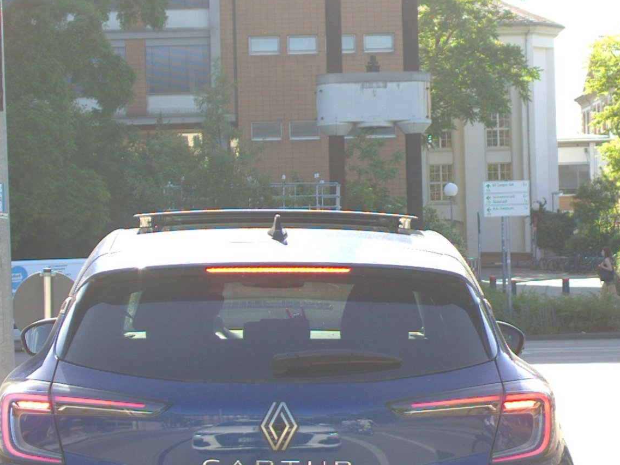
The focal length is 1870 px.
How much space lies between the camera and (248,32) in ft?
261

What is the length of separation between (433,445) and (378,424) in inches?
6.1

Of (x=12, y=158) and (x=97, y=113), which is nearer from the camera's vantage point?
(x=12, y=158)

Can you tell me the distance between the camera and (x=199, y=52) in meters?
79.8

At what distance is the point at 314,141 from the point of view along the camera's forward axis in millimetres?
79623

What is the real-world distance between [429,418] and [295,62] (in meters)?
75.1

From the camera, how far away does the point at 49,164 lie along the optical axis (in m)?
54.8

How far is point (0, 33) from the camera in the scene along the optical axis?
54.4m

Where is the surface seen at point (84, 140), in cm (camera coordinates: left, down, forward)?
(637, -259, 5312)

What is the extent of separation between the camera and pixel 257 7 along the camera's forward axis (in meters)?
79.7

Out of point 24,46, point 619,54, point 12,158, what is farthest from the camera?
point 619,54

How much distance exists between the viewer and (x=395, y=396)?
16.3ft

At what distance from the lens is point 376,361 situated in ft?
16.0

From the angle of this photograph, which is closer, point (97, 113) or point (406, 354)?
point (406, 354)

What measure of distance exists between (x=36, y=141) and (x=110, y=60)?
749 cm

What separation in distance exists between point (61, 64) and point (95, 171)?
3.29m

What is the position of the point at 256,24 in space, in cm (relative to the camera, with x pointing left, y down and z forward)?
(226, -877, 7964)

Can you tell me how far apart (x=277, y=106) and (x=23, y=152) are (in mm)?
27897

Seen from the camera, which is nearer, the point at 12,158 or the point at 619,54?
the point at 12,158

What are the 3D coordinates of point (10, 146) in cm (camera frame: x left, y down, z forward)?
(838, -239, 5248)

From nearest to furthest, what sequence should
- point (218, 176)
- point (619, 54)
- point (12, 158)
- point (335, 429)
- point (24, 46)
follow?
point (335, 429)
point (218, 176)
point (12, 158)
point (24, 46)
point (619, 54)

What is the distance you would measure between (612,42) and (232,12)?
16130 mm

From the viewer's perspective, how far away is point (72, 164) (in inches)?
2176
